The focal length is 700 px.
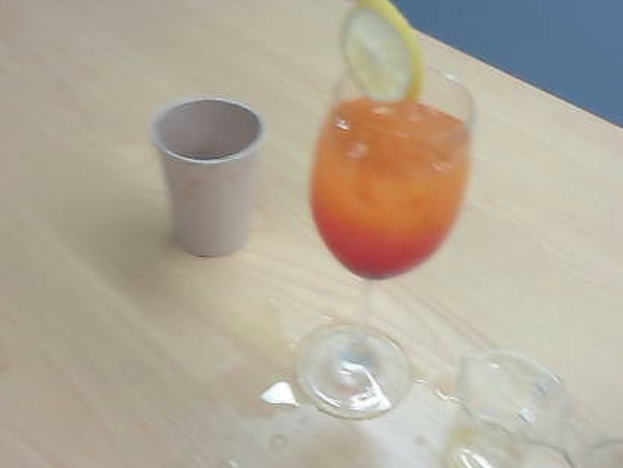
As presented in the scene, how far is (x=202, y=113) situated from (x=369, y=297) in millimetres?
176

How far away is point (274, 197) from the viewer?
1.884 ft

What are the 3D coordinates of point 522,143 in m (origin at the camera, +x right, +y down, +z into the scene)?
(0.202, -0.087, 0.662)

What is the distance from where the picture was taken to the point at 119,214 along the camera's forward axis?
0.547m

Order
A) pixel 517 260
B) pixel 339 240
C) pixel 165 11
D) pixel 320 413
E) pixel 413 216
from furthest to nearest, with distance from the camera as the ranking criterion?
pixel 165 11
pixel 517 260
pixel 320 413
pixel 339 240
pixel 413 216

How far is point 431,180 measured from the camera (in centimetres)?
30.7

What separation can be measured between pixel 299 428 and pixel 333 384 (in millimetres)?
37

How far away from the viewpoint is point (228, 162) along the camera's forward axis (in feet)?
1.487

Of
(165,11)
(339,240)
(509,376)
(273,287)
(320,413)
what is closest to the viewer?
(339,240)

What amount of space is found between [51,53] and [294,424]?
0.486 meters

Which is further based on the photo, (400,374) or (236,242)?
(236,242)

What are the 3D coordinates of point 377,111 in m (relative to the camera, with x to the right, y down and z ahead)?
(0.031, -0.057, 0.324)

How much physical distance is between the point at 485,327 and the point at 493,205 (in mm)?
143

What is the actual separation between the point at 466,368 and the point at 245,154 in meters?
0.201

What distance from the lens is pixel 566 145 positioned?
0.665m

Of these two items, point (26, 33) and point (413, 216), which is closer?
point (413, 216)

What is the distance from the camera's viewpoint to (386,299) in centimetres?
49.6

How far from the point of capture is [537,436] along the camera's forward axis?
415mm

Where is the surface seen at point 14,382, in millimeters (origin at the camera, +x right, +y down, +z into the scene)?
(-174, 88, 428)

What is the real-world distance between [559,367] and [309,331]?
17.0 centimetres

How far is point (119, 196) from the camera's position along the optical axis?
563 millimetres

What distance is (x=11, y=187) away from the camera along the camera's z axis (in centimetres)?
56.3

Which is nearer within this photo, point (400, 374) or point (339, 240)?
point (339, 240)
